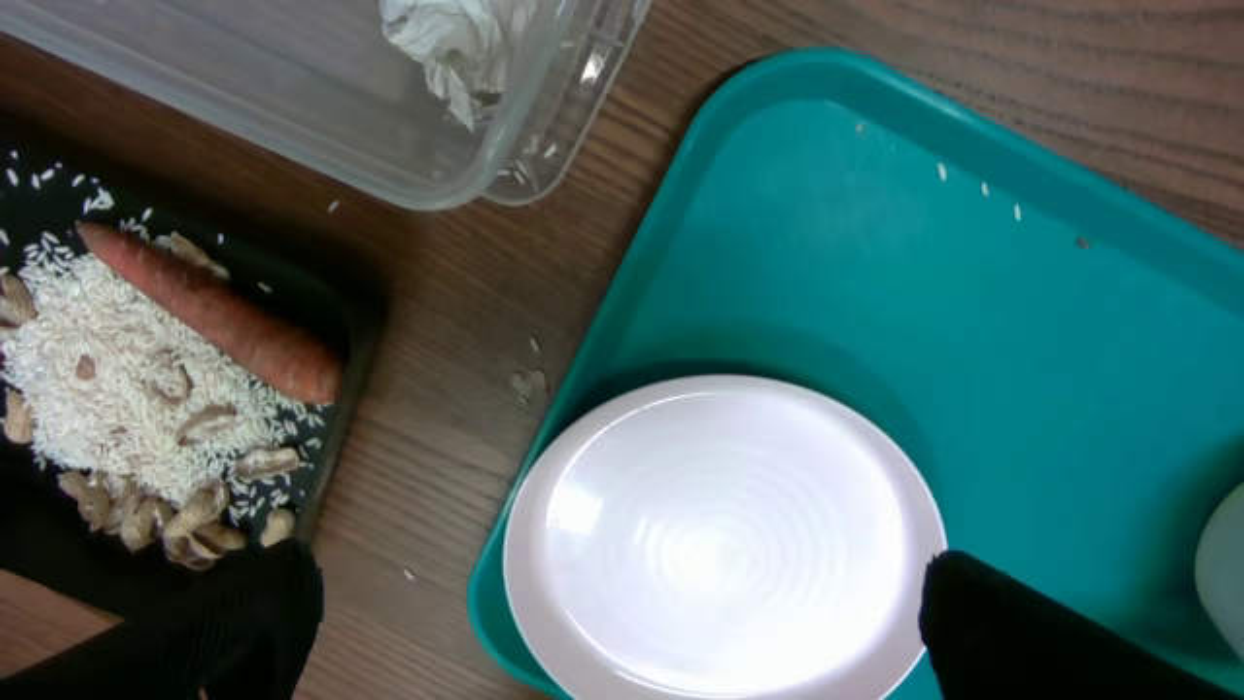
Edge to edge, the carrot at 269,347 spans 2.1 cm.
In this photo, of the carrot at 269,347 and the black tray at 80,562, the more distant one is the black tray.
